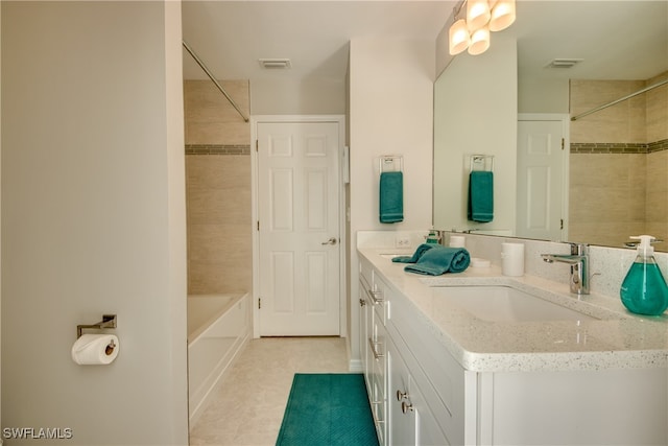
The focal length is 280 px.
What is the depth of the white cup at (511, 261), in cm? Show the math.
Opposite edges: (513, 242), (513, 276)
Physical size ≈ 12.9 cm
Size in pixels = 276 − 242 = 34 px
Distance from the camera = focal length × physical size ÷ size in pixels = 280 × 12.9 ÷ 34 = 106.2 cm
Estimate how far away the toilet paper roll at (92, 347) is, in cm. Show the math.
Opposite edges: (71, 349), (119, 349)
Physical size ≈ 17.9 cm
Size in pixels = 119 − 71 = 48 px
Distance from the camera = focal length × physical size ÷ size in pixels = 280 × 17.9 ÷ 48 = 104.4 cm
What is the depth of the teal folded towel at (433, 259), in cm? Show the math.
Opposite edges: (404, 268), (471, 259)
Physical size ≈ 27.3 cm
Size in pixels = √((471 − 404)² + (268 − 259)²) = 68 px
Distance from the camera = focal length × physical size ÷ size in pixels = 280 × 27.3 ÷ 68 = 112.4 cm
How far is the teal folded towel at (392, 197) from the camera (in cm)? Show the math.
Opposite edges: (391, 170), (391, 223)
Physical size ≈ 36.3 cm
Size in pixels = 223 − 170 = 53 px
Distance from the camera = focal length × physical size ÷ size in pixels = 280 × 36.3 ÷ 53 = 191.8 cm
